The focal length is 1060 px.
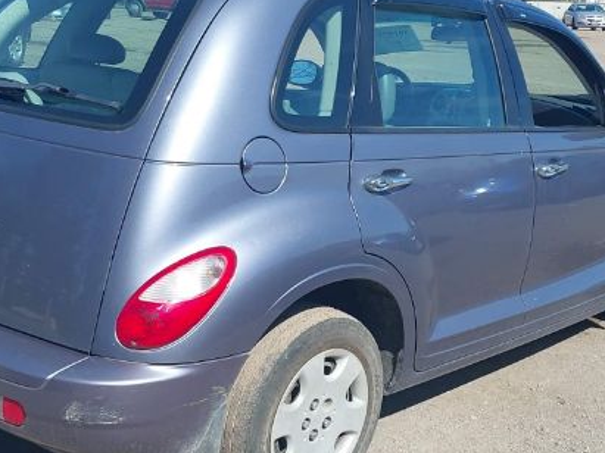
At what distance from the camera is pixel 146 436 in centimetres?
315

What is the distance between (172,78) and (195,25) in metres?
0.22

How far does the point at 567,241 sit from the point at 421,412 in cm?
102

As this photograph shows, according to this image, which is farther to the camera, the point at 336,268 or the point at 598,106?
the point at 598,106

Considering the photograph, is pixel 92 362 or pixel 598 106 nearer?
pixel 92 362

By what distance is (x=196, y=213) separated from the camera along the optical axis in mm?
3173

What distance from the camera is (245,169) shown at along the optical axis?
332cm

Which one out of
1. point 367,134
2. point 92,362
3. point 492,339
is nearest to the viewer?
point 92,362

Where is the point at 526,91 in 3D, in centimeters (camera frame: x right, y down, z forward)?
(96, -58, 461)

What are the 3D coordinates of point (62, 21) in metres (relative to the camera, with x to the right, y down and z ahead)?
(-0.88, -0.75, 3.84)

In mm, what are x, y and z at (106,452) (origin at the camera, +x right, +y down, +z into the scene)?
(-589, 679, 3149)

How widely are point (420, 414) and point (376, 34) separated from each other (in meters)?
1.76

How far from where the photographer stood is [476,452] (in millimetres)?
4375

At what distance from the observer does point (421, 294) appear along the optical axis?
3982 mm

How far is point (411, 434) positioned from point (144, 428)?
5.52ft

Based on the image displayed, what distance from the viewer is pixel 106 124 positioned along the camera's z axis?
3297 millimetres

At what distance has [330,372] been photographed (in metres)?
3.71

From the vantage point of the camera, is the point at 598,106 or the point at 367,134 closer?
the point at 367,134

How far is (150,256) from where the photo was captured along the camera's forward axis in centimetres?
310

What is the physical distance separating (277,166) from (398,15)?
1034mm

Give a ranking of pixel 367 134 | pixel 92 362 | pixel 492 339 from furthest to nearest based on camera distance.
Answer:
pixel 492 339 > pixel 367 134 > pixel 92 362

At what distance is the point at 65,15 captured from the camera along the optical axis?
3.85m

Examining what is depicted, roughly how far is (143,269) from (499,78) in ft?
6.74
